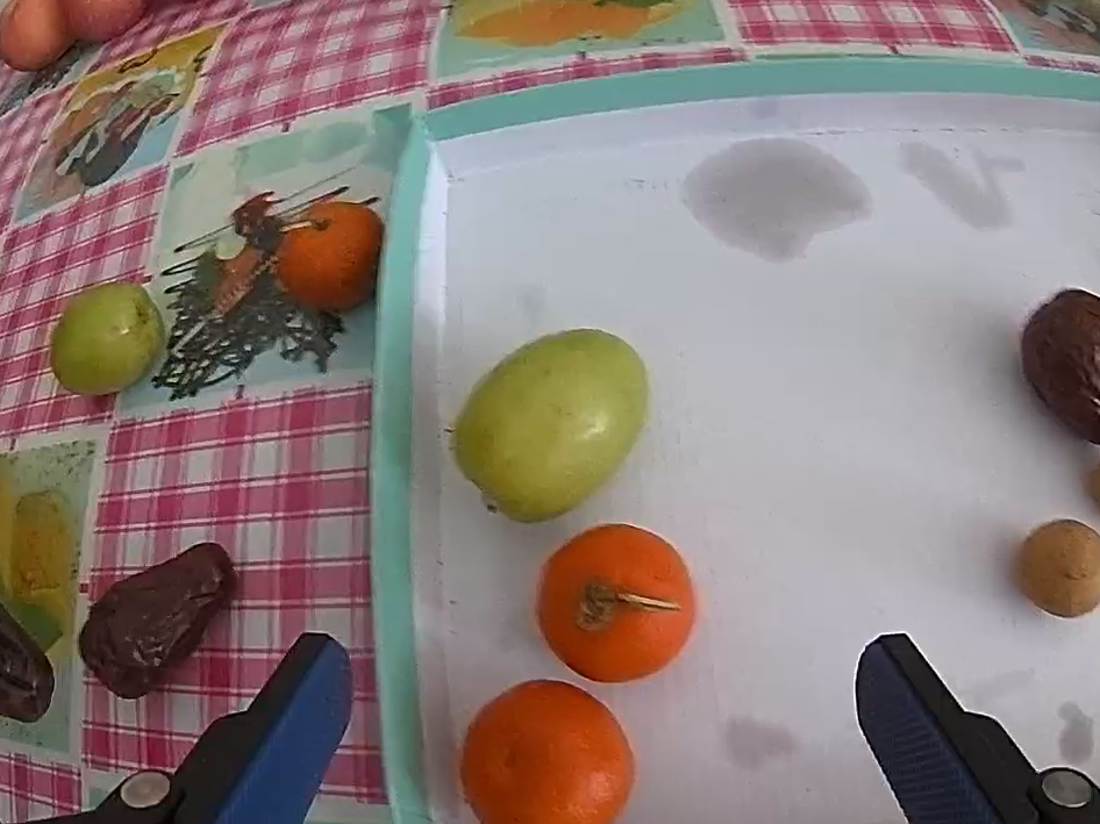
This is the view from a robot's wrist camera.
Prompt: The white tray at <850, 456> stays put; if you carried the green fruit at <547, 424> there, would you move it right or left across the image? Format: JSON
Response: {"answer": "right"}

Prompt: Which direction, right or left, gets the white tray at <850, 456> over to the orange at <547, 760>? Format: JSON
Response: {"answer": "left"}

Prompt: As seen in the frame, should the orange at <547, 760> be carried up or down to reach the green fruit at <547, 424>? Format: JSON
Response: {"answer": "up"}

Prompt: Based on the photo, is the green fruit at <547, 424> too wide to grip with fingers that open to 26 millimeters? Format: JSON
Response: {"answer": true}

